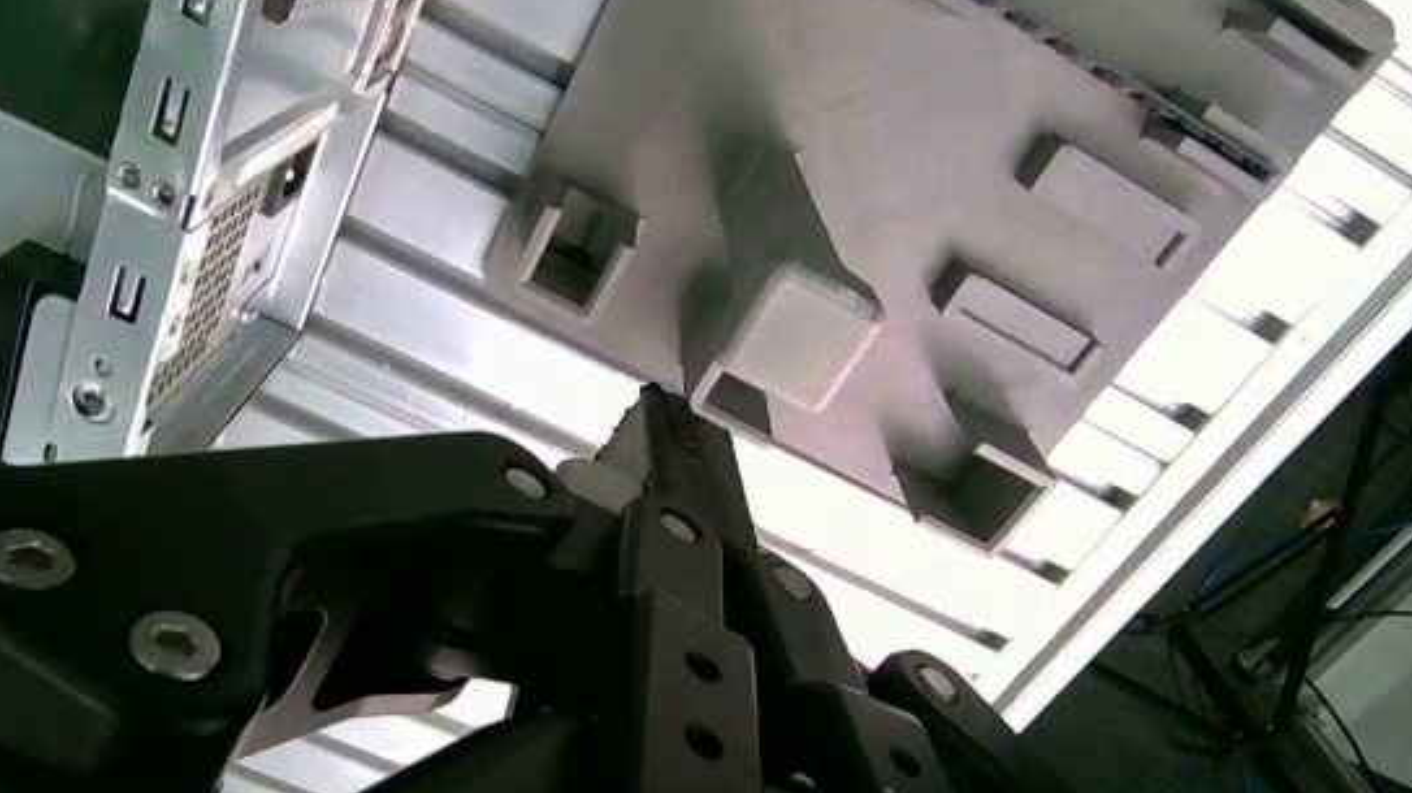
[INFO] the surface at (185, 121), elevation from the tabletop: 17.2 cm
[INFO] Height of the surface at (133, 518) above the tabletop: 28.8 cm
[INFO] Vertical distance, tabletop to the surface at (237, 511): 28.2 cm
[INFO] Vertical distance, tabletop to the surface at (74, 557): 29.5 cm
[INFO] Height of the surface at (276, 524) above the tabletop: 28.2 cm
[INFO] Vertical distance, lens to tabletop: 35.8 cm
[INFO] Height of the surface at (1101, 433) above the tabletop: 0.0 cm
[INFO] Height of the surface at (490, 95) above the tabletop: 0.0 cm
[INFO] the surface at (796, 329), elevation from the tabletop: 14.6 cm
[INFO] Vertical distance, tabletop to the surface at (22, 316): 17.0 cm
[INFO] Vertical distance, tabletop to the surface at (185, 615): 29.7 cm
